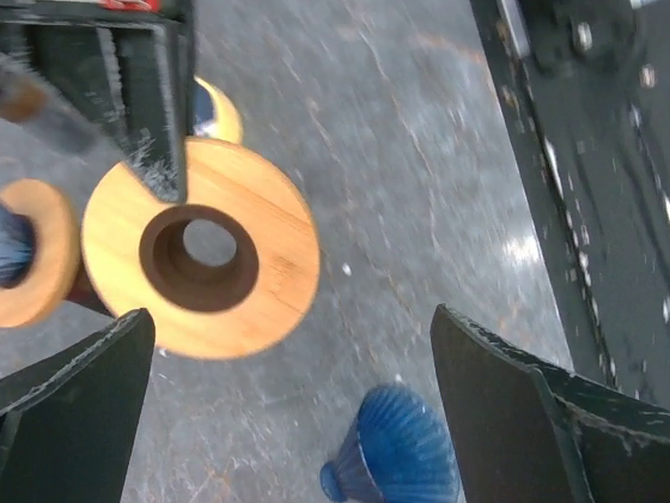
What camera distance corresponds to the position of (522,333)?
0.385 meters

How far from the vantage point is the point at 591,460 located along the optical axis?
7.1 centimetres

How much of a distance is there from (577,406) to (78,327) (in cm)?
56.1

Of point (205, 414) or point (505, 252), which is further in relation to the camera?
point (205, 414)

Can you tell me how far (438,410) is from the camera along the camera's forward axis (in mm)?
396

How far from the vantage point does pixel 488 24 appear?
17.26 inches

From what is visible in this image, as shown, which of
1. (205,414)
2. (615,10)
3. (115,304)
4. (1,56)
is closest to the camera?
(1,56)

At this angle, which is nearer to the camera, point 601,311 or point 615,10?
point 601,311

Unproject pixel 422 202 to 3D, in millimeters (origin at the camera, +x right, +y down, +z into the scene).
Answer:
(71, -40, 430)

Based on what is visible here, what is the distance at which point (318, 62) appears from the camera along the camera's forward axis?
49.1cm

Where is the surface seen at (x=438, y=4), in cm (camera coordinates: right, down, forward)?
(8.9, -21.6, 45.8)

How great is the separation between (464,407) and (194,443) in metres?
0.404

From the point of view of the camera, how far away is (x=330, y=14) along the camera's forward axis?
49.5cm

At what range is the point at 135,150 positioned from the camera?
0.225m

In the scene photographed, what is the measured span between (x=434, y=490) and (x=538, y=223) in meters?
0.206

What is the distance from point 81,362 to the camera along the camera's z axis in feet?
0.312

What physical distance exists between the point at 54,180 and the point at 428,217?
45.0 cm

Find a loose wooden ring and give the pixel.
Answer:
(201, 248)
